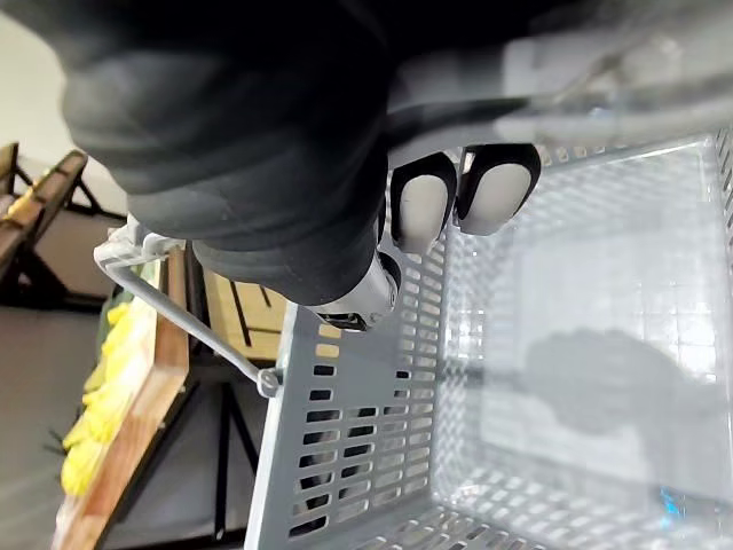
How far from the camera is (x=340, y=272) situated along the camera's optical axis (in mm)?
88

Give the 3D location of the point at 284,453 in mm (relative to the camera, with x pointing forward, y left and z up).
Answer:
(202, 42, -96)

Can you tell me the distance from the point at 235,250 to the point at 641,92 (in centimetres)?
8.8

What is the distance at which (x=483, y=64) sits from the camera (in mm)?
66

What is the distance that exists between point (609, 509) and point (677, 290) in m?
0.16

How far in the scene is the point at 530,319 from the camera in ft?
1.00

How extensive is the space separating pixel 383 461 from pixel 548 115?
0.851 feet

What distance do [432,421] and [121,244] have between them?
0.30 meters

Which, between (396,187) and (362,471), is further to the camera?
(362,471)

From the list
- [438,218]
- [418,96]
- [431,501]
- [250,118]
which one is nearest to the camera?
[250,118]

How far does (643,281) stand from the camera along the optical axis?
256 millimetres

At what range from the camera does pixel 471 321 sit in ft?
1.10

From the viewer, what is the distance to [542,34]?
61mm

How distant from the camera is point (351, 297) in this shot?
0.10 metres

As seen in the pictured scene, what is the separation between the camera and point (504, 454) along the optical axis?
29.1cm

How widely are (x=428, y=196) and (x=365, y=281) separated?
2.9 cm

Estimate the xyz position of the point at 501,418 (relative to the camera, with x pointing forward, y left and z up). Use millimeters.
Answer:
(302, -126, -114)

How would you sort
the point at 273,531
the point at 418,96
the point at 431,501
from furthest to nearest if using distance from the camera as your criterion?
the point at 431,501, the point at 273,531, the point at 418,96

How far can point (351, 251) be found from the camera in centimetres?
8.1

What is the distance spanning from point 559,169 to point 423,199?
265 millimetres

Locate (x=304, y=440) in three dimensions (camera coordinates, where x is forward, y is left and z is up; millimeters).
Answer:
(212, 32, -93)

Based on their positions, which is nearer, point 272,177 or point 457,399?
point 272,177

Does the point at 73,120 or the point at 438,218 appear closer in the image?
the point at 73,120
